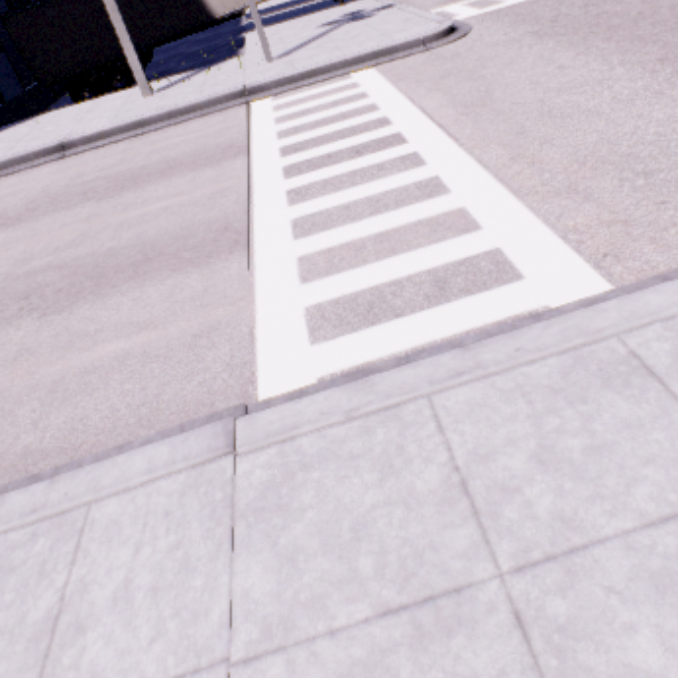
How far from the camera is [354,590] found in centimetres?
314

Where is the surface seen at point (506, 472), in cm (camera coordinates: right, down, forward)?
(87, 66, 340)

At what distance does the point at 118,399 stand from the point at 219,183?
485cm

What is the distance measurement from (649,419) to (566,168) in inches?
161

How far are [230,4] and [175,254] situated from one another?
18.6 meters

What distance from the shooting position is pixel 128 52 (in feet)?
50.4

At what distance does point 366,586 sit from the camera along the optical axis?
3.14 metres

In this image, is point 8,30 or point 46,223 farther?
point 8,30

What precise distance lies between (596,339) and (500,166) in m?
3.81

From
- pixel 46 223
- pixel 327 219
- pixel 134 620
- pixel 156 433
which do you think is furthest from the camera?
pixel 46 223

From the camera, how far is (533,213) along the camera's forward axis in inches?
238

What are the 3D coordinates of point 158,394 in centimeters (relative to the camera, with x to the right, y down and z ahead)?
(-145, 40, 531)

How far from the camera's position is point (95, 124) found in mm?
14573

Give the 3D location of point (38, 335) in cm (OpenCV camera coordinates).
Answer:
(-312, -10, 678)

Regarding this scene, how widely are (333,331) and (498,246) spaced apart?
1.75 meters

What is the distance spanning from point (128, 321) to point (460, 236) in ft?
11.3

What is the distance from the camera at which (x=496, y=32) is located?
13148 millimetres

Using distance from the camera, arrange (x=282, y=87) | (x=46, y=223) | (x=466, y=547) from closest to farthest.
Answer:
(x=466, y=547), (x=46, y=223), (x=282, y=87)

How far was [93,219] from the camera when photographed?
9.50 metres

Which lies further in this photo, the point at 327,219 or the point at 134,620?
the point at 327,219

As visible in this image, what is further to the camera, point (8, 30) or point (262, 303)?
point (8, 30)

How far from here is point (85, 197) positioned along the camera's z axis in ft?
34.7

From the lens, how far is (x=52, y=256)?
863 centimetres
